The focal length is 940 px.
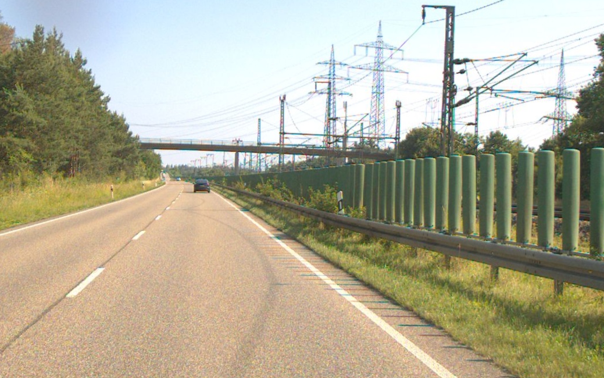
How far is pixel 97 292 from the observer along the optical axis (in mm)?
12575

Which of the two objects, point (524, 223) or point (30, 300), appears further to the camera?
point (524, 223)

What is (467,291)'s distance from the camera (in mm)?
12751

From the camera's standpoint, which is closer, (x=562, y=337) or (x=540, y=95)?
(x=562, y=337)

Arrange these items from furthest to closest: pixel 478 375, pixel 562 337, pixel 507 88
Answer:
1. pixel 507 88
2. pixel 562 337
3. pixel 478 375

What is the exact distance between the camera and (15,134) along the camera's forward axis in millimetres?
59388

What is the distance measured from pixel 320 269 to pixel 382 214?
14.4ft

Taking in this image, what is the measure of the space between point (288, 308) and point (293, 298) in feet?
3.11

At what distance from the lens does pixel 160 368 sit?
300 inches

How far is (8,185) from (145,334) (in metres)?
40.5

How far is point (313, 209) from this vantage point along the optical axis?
94.8 ft

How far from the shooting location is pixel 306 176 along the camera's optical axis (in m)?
33.6

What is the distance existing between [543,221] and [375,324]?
11.2ft

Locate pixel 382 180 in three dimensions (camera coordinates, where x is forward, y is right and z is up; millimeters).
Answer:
(20451, 1720, 176)

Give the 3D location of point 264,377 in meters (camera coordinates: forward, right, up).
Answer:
(7.34, -0.29, -1.40)

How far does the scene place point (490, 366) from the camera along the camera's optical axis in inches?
319

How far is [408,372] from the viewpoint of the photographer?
25.3ft

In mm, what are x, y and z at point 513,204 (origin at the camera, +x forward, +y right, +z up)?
(13885, 3047, -216)

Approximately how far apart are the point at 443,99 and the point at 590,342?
4086cm

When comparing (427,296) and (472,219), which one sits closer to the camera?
(427,296)

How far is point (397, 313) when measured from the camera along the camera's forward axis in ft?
36.6

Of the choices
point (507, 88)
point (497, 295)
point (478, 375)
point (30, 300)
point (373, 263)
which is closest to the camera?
point (478, 375)

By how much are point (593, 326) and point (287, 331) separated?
10.7 ft
